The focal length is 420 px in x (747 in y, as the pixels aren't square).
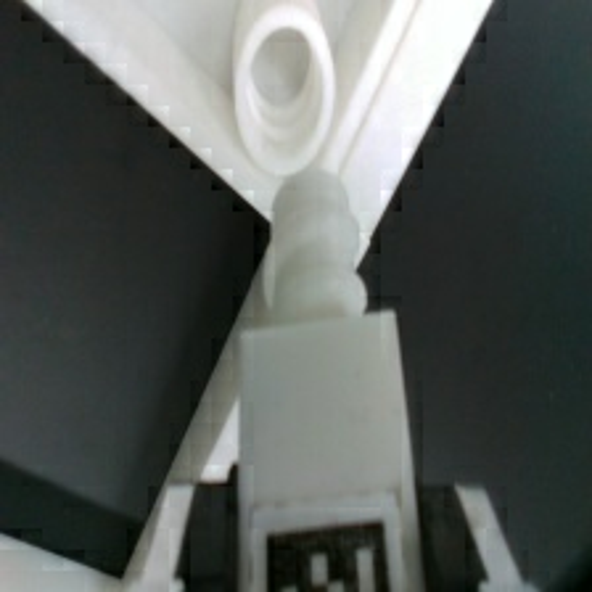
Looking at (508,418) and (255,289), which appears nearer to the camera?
(255,289)

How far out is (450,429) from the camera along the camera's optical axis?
26.3cm

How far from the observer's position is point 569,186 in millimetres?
210

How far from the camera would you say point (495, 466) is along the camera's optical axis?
28.5cm

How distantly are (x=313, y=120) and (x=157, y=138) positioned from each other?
0.216 ft

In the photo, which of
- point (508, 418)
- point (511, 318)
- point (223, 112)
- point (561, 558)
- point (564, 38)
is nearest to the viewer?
point (223, 112)

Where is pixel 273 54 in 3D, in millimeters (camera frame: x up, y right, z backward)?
(50, -10, -157)

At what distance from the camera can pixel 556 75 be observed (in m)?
0.19

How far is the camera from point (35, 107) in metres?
0.16

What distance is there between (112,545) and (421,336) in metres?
0.20

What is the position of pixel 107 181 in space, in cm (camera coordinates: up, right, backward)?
(2.5, -7.9, -17.1)

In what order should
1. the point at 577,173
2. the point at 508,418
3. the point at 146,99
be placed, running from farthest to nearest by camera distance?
the point at 508,418 → the point at 577,173 → the point at 146,99

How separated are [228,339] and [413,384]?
0.357ft

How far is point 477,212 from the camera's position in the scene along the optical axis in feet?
0.68

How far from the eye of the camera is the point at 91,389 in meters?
0.21

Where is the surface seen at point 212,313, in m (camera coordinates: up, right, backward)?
(-0.006, -0.043, -0.203)

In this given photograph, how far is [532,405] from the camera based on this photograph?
0.881ft

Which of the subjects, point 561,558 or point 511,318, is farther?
point 561,558

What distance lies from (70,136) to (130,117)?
23mm

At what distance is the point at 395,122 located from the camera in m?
0.15

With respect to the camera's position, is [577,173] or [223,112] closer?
[223,112]

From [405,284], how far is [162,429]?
0.14 metres

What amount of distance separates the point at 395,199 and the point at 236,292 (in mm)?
79
